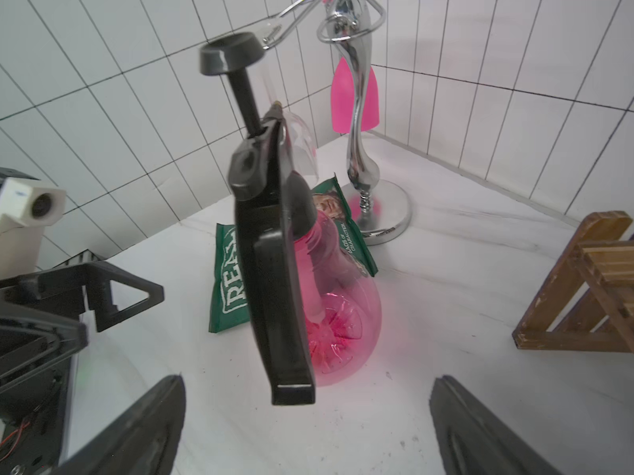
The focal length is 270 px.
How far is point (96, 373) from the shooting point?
370 millimetres

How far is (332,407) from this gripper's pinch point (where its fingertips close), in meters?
0.233

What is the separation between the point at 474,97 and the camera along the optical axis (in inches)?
18.57

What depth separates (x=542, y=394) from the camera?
10.56 inches

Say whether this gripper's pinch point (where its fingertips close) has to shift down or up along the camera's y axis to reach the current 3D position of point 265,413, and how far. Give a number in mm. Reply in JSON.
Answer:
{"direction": "down", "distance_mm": 136}

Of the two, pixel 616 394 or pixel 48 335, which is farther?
pixel 616 394

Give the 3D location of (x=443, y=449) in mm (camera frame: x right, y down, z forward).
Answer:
(41, 65, 88)

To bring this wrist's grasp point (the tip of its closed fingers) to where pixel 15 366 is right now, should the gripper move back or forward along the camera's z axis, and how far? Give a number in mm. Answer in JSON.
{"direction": "forward", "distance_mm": 52}

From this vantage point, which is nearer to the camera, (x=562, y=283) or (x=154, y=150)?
(x=562, y=283)

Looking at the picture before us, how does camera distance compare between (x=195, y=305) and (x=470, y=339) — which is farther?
(x=195, y=305)

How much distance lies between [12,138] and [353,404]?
0.645 m

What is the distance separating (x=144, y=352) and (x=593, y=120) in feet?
2.232

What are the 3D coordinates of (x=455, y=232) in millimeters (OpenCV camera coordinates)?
(216, -7, 424)

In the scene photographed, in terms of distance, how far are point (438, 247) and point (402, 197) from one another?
110 millimetres

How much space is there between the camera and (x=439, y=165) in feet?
1.789

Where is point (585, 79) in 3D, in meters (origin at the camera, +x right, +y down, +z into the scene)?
(0.339, -0.186, 0.347)

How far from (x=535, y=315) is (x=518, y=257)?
131 millimetres

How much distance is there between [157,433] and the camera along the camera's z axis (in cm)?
7.7

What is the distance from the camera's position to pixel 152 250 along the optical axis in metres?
0.534

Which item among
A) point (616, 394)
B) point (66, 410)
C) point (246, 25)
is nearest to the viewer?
point (616, 394)

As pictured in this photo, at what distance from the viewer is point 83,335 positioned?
0.547ft

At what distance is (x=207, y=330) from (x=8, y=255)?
0.250 m

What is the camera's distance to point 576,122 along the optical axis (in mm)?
373

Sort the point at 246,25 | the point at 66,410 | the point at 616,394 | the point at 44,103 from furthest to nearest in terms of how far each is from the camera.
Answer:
the point at 246,25 > the point at 44,103 > the point at 66,410 > the point at 616,394

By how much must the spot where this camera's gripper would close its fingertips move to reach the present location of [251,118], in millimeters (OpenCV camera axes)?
(-35, -114, 56)

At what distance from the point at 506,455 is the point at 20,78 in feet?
2.173

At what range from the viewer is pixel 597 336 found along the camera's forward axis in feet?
0.902
